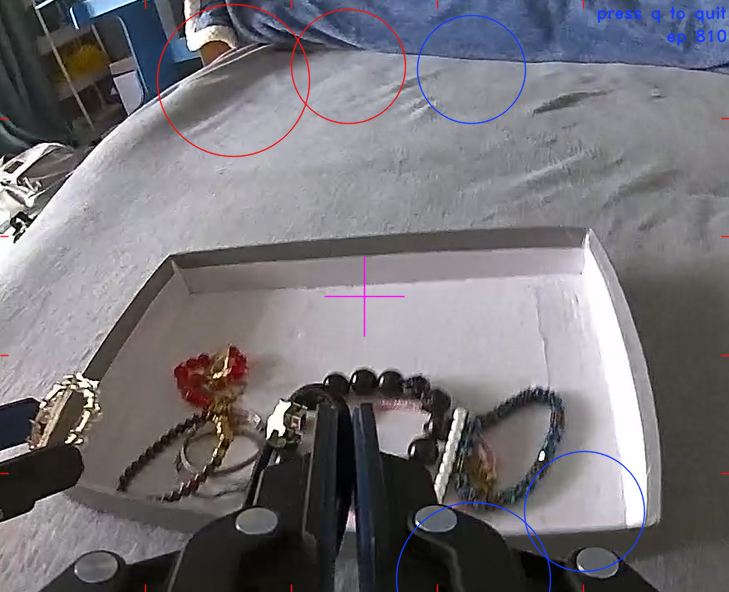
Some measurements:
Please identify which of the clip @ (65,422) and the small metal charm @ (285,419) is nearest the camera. the clip
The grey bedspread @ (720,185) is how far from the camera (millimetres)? ~375 mm
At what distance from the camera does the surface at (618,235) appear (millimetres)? ~346 mm
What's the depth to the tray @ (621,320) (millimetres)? ~237 mm
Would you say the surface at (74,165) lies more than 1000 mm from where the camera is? yes
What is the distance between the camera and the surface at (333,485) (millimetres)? ~91 mm
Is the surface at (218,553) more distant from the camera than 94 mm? no
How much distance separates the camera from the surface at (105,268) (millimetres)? ~434 mm
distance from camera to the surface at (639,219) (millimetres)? ~356 mm
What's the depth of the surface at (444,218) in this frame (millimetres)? ~402 mm
